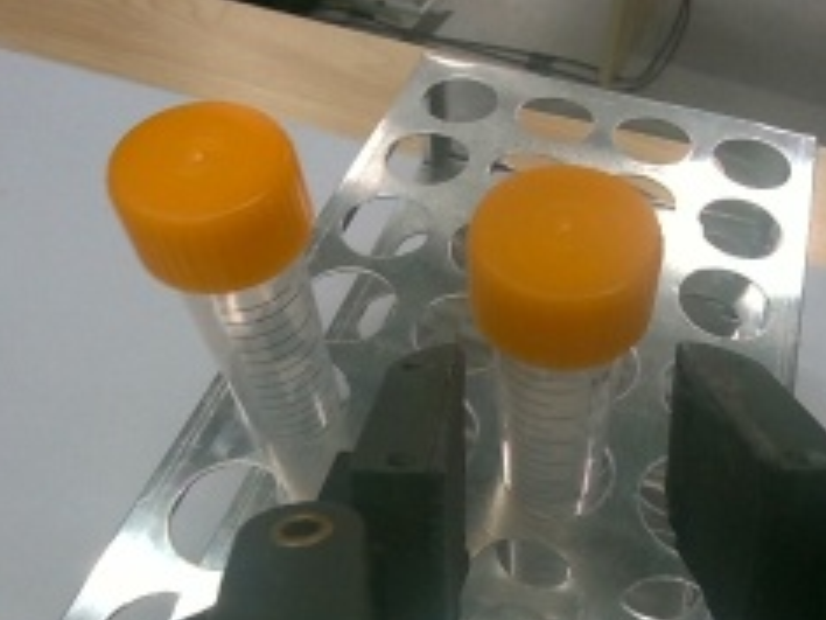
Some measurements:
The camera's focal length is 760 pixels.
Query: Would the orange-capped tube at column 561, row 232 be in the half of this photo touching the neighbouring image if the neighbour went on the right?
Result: Yes.
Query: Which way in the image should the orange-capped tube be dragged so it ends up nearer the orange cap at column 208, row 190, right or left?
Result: Left.
